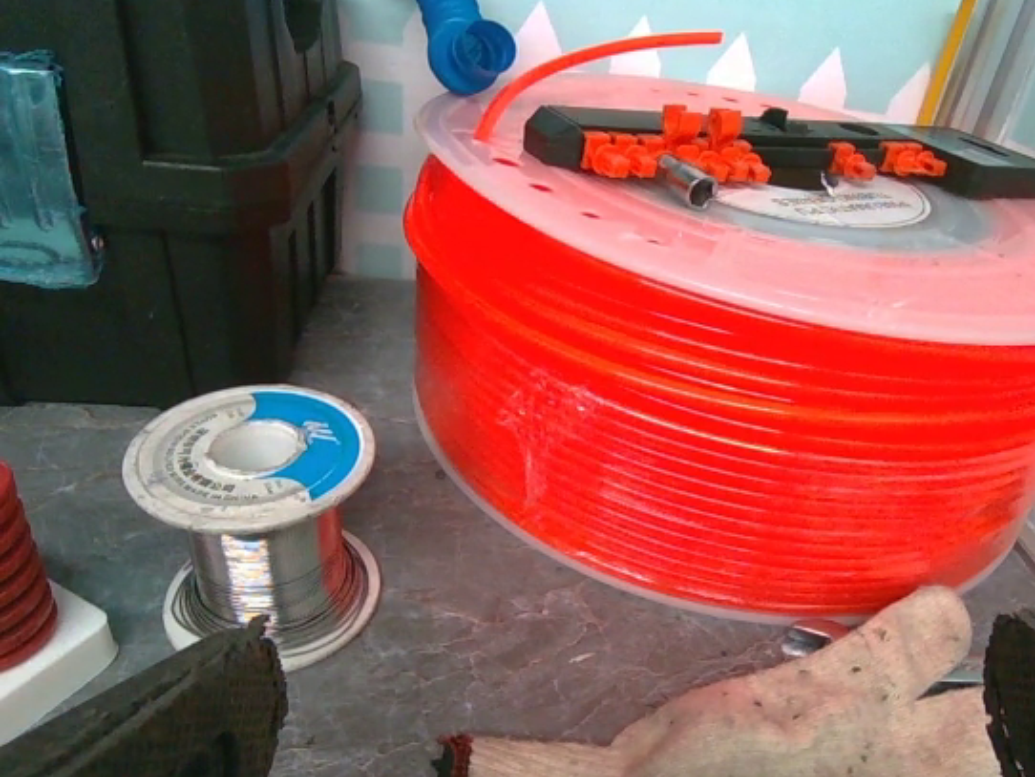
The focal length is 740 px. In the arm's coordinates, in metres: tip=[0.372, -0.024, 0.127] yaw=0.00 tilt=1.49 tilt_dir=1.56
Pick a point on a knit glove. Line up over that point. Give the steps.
Knit glove: pixel (816, 758)
Going straight down, the gripper lands: below the image
Error right in the image ≈ 0.075 m
Error up in the image ≈ 0.064 m
Image right, in the arm's axes = (cos(yaw), sin(yaw)) = (cos(0.00), sin(0.00)) = (1.000, 0.000)
Image up, in the arm's axes = (-sin(yaw), cos(yaw)) = (0.000, 1.000)
Move = error right × image right + error up × image up = 0.075 × (1.000, 0.000) + 0.064 × (0.000, 1.000) = (0.075, 0.064) m
Goal = tip + move = (0.372, -0.024) + (0.075, 0.064) = (0.447, 0.040) m
Distance to move = √(0.075² + 0.064²) = 0.099 m
Already lined up (within 0.02 m)? 0.099 ≥ 0.02, so no
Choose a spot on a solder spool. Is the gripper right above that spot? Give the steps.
Solder spool: pixel (249, 468)
Going straight down, the gripper lands: below the image
Error right in the image ≈ -0.095 m
Error up in the image ≈ 0.099 m
Image right, in the arm's axes = (cos(yaw), sin(yaw)) = (cos(0.00), sin(0.00)) = (1.000, 0.000)
Image up, in the arm's axes = (-sin(yaw), cos(yaw)) = (0.000, 1.000)
Move = error right × image right + error up × image up = -0.095 × (1.000, 0.000) + 0.099 × (0.000, 1.000) = (-0.095, 0.099) m
Goal = tip + move = (0.372, -0.024) + (-0.095, 0.099) = (0.277, 0.075) m
Distance to move = √((-0.095)² + 0.099²) = 0.137 m
Lined up (within 0.02 m)? 0.137 ≥ 0.02, so no
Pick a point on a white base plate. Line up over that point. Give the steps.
White base plate: pixel (79, 653)
Going straight down, the gripper lands: below the image
Error right in the image ≈ -0.133 m
Error up in the image ≈ 0.068 m
Image right, in the arm's axes = (cos(yaw), sin(yaw)) = (cos(0.00), sin(0.00)) = (1.000, 0.000)
Image up, in the arm's axes = (-sin(yaw), cos(yaw)) = (0.000, 1.000)
Move = error right × image right + error up × image up = -0.133 × (1.000, 0.000) + 0.068 × (0.000, 1.000) = (-0.133, 0.068) m
Goal = tip + move = (0.372, -0.024) + (-0.133, 0.068) = (0.239, 0.044) m
Distance to move = √((-0.133)² + 0.068²) = 0.149 m
Already lined up (within 0.02 m)? 0.149 ≥ 0.02, so no
